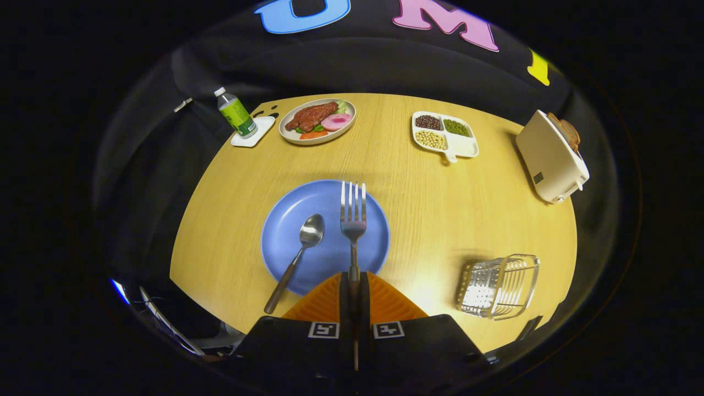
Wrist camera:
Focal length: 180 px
Distance from camera: which is greater, the green-labelled bottle at <235, 112> or the metal spoon at <301, 247>?
Answer:
green-labelled bottle
How far is the metal spoon at <301, 247> from the green-labelled bottle at <235, 112> in centimetres?
Answer:
43.5
In terms of distance from the camera, by what margin does the surface at <209, 192> exceed the blue plate at <297, 220> in centimetres?
Answer:
7.1
Does the surface at <402, 160> fall at a range of less than 45 cm from the camera? (yes/no)
Answer:
Yes
The surface at <262, 287> and the surface at <230, 218>: which one is nearer to the camera?
Answer:
surface at <262, 287>
Which sits further from the lens, the surface at <413, 178> or the surface at <302, 237>?
Answer:
surface at <413, 178>
